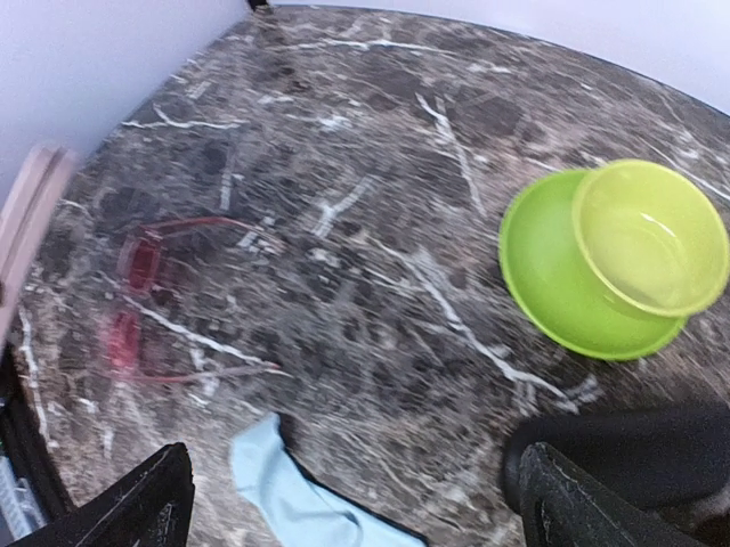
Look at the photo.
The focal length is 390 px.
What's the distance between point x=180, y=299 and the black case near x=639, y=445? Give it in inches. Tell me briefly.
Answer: Looks like 14.3 inches.
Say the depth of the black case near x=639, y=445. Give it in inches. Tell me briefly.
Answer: Somewhere near 6.4 inches.
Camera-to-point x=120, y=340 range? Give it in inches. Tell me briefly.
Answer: I'd say 12.9 inches.
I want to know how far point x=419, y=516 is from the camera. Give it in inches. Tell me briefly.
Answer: That's 8.1 inches.
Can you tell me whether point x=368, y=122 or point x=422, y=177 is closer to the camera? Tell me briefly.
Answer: Point x=422, y=177, I think.
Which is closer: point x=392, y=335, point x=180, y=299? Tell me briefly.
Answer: It's point x=392, y=335.
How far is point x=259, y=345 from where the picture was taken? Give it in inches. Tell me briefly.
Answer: I'd say 11.3 inches.
